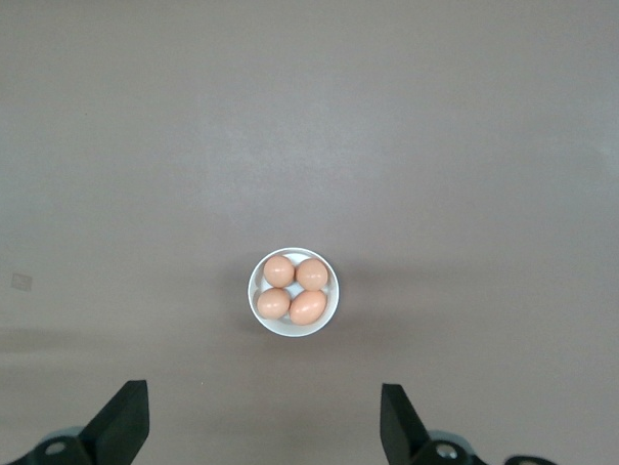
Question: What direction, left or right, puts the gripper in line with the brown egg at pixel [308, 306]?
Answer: right

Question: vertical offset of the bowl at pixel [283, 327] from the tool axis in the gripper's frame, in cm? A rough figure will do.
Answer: down: 9

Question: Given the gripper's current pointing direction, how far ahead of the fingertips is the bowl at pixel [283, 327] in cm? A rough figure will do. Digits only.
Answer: 36

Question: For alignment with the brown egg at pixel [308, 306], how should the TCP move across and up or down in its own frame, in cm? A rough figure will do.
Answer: right: 3, down: 6

